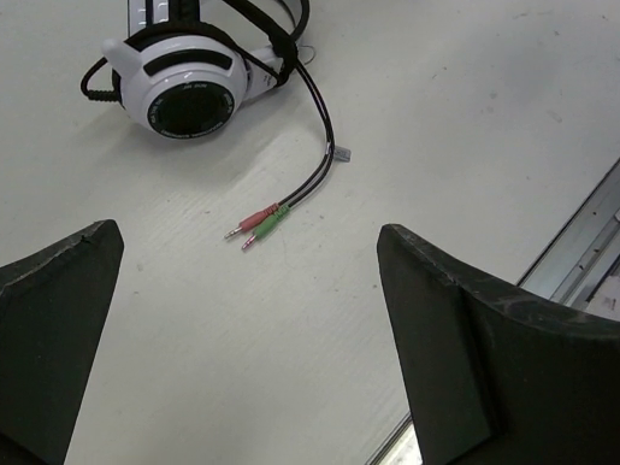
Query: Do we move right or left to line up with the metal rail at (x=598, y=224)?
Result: That's right.
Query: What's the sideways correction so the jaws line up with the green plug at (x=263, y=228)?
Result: 0.004 metres right.
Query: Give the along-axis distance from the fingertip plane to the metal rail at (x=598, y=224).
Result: 0.118 metres in the pointing direction.
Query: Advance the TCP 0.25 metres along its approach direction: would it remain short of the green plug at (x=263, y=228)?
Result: no
